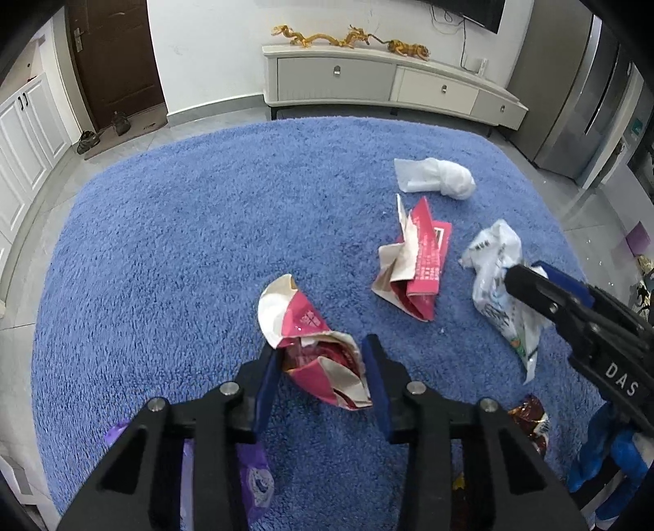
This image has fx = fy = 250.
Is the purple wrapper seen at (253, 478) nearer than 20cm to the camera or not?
yes
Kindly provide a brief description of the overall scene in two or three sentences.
The photo shows an indoor room in which a large blue textured surface is scattered with crumpled paper and plastic packaging. Black gripper jaws extend from the bottom edge around the middle of the view. A low cabinet, a dark door and a metallic appliance are visible in the background.
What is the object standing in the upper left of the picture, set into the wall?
It is a dark brown door.
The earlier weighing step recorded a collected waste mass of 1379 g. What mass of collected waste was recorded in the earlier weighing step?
The recorded mass of collected waste was 1379 g.
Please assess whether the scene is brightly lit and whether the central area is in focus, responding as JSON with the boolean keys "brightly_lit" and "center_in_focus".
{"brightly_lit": true, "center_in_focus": true}
